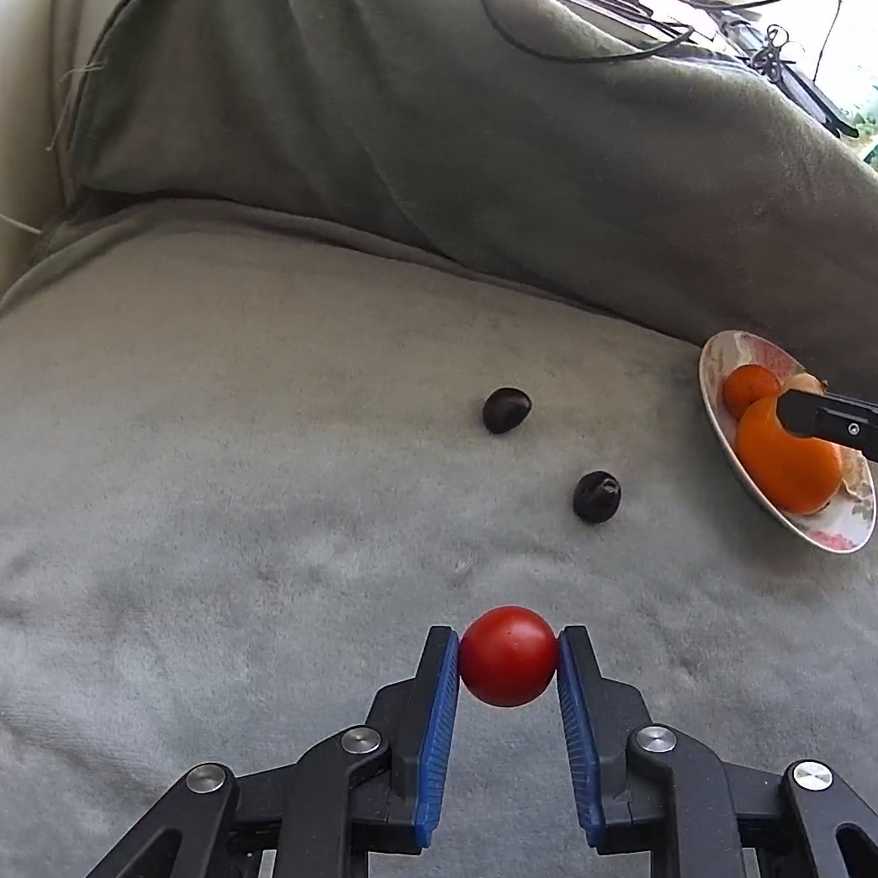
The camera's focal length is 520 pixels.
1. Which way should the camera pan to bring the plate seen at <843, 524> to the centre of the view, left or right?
right
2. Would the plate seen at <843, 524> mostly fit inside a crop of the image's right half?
yes
